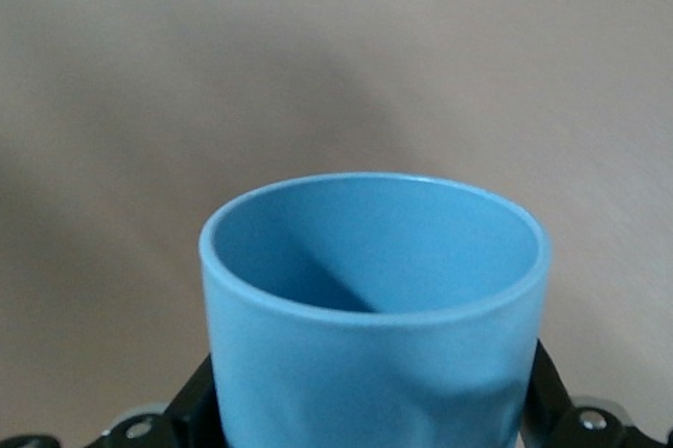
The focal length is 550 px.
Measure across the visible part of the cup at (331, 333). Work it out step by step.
Actual size ≈ 6.9 cm
Endpoints: (209, 333), (537, 333)
Size in the image = 537 − 209 = 328 px
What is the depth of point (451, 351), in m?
0.10
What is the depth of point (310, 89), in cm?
30.6
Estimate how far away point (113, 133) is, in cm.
32.1
